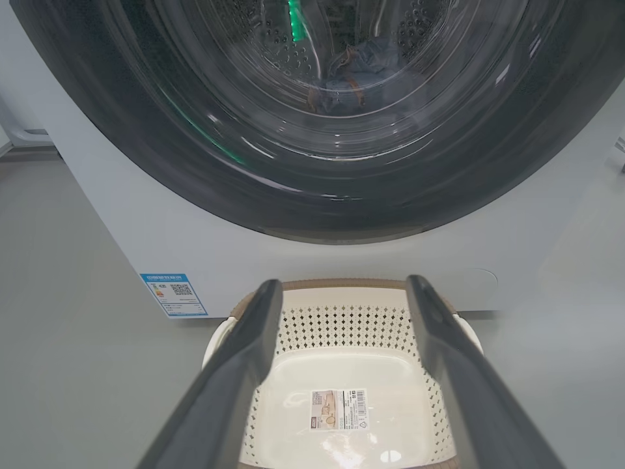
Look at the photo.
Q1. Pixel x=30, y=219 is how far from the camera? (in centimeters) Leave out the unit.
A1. 77.1

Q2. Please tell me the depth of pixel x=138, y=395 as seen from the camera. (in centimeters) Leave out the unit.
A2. 46.4

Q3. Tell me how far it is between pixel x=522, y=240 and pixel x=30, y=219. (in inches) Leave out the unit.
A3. 39.8

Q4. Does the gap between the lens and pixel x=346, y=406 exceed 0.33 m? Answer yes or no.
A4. yes

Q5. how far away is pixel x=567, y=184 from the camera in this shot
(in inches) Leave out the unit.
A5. 13.6

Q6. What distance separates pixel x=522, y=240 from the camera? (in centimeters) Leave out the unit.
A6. 40.3

